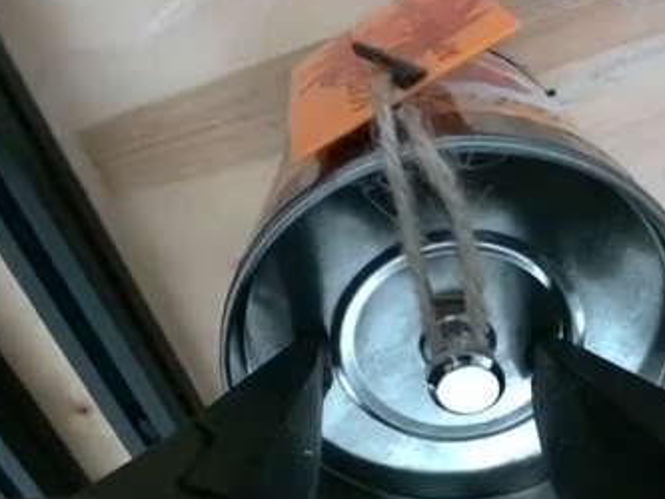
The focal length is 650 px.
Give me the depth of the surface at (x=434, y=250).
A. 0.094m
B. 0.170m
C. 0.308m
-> A.
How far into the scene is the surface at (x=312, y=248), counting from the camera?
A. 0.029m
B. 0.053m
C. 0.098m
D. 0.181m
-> C.
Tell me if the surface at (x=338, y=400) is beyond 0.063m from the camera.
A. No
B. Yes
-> B.
